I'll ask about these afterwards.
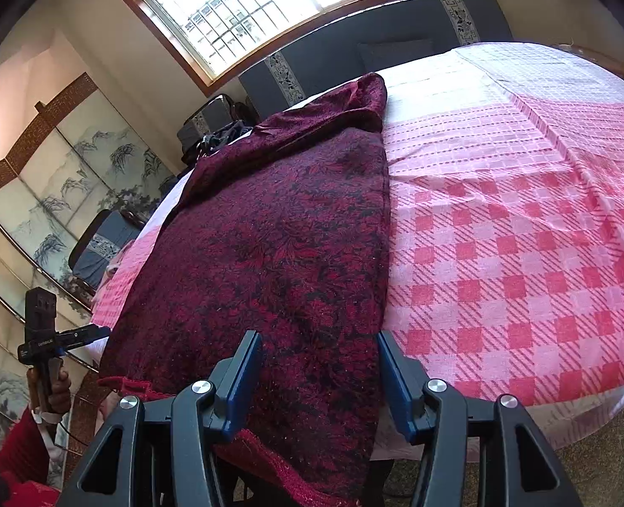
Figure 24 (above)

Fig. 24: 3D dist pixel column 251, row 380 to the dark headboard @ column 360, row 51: 53 in.
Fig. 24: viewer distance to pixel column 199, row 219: 13 in.
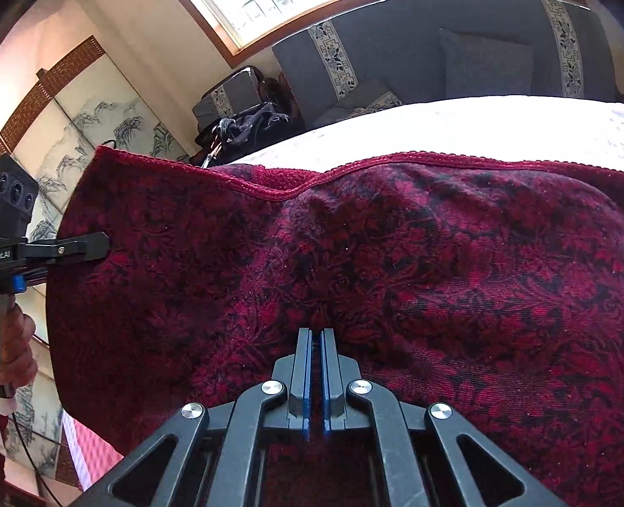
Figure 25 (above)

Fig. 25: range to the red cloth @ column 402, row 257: 4 in.
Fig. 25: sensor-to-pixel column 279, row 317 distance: 5 in.
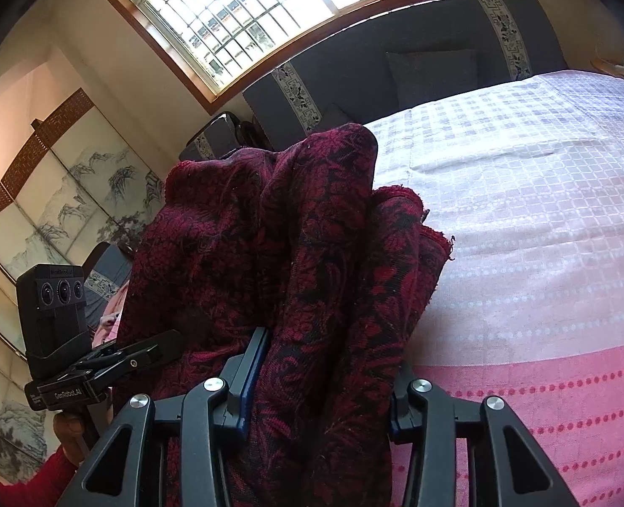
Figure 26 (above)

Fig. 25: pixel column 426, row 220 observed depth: 4 in.
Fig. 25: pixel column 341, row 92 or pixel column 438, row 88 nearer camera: Pixel column 438, row 88.
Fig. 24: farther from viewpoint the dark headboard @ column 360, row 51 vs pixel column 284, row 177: The dark headboard @ column 360, row 51.
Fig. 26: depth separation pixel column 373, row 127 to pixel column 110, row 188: 44 in.
